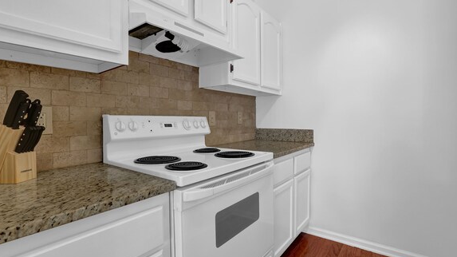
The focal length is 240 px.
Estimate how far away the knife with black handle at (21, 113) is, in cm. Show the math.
Endpoints: (27, 98), (15, 129)
Real size ≈ 12.8 cm
Apparent size = √((27 − 15)² + (129 − 98)²) = 33 px
Depth = focal length × real size / apparent size = 240 × 12.8 / 33 = 93.1 cm
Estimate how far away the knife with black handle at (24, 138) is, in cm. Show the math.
Endpoints: (29, 127), (20, 153)
Real size ≈ 10.8 cm
Apparent size = √((29 − 20)² + (153 − 127)²) = 28 px
Depth = focal length × real size / apparent size = 240 × 10.8 / 28 = 92.6 cm
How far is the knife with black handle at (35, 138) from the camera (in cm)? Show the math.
Endpoints: (40, 125), (28, 151)
Real size ≈ 11.6 cm
Apparent size = √((40 − 28)² + (151 − 125)²) = 29 px
Depth = focal length × real size / apparent size = 240 × 11.6 / 29 = 96.0 cm
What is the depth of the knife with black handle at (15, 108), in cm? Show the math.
Endpoints: (23, 90), (5, 125)
Real size ≈ 15.2 cm
Apparent size = √((23 − 5)² + (125 − 90)²) = 39 px
Depth = focal length × real size / apparent size = 240 × 15.2 / 39 = 93.5 cm
